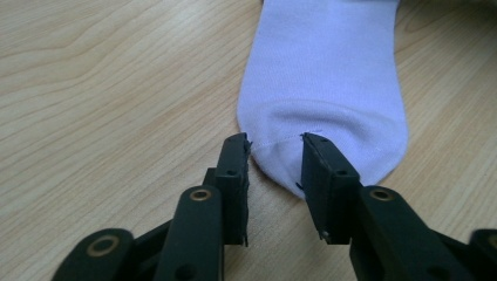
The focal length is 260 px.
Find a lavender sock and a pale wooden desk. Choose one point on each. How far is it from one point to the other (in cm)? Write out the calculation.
Lavender sock: pixel (328, 76), depth: about 12.5 cm
Pale wooden desk: pixel (107, 88), depth: about 12.9 cm
Difference across the image: about 11.1 cm
Depth difference = 12.9 - 12.5 = 0.4 cm
Distance = sqrt(difference across the image^2 + depth difference^2) = sqrt(11.1^2 + 0.4^2) = 11.1 cm
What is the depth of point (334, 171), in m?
0.072
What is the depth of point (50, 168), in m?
0.109
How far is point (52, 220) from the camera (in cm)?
9.9
